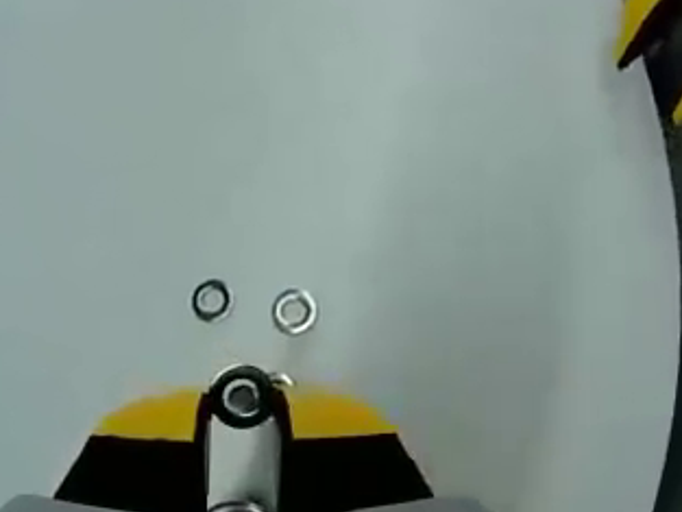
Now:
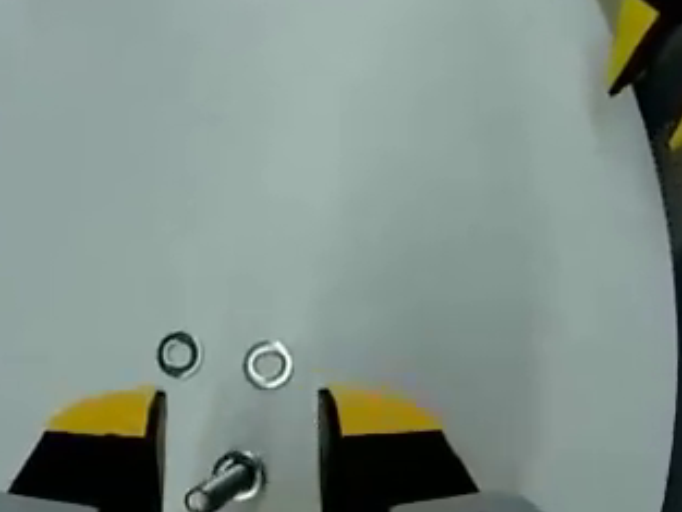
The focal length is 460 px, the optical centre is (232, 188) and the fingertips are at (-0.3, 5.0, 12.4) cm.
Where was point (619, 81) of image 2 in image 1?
[627, 55]
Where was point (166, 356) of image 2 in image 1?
[200, 301]
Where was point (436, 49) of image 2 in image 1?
[459, 26]
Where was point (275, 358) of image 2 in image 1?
[301, 305]
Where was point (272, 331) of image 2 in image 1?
[299, 282]
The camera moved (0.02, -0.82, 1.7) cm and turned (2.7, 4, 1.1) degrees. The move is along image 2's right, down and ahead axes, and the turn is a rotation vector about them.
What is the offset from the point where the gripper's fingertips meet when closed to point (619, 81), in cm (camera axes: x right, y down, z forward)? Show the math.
Match in image 1: (627, 55)
Lens distortion: too large to triangulate
Depth ≈ 15.5 cm
Right of the camera ≈ 18.3 cm
Down from the camera ≈ -5.0 cm
From the fingertips = (right, down, depth) - fingertips = (18.3, -5.0, 15.5) - (-0.3, 5.0, 12.4) = (18.6, -10.0, 3.1) cm
Between the fingers? no
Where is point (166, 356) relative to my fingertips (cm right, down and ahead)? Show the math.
Match in image 1: (200, 301)
Lens distortion: too large to triangulate
Depth ≈ 18.4 cm
Right of the camera ≈ -2.8 cm
Down from the camera ≈ 7.1 cm
From the fingertips = (right, down, depth) - fingertips = (-2.8, 7.1, 18.4) - (-0.3, 5.0, 12.4) = (-2.5, 2.1, 6.0) cm
Between the fingers? no
